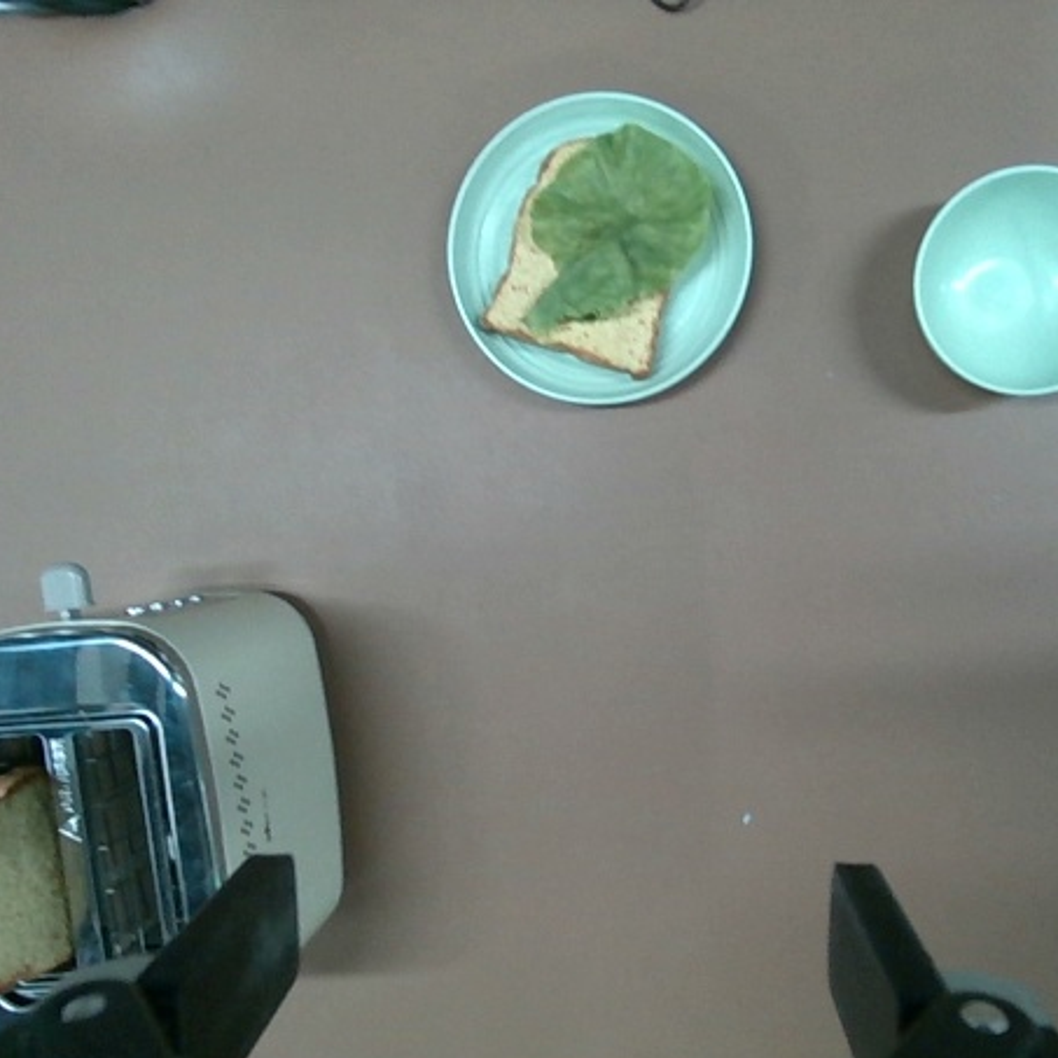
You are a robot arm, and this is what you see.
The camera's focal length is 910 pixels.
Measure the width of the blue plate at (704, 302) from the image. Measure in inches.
7.9 in
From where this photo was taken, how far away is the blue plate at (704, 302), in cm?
60.0 cm
